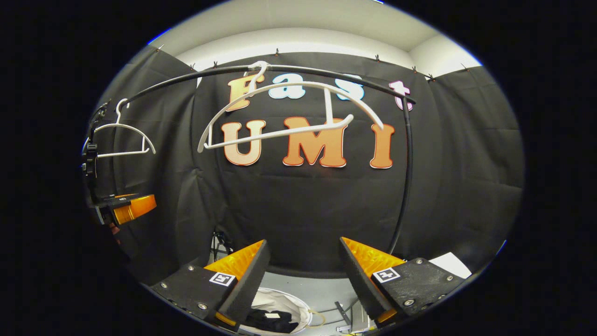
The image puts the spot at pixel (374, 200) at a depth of 833mm.
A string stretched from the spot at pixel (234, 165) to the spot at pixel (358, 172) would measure 790mm.
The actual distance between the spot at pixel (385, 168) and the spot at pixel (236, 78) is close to 1288mm.
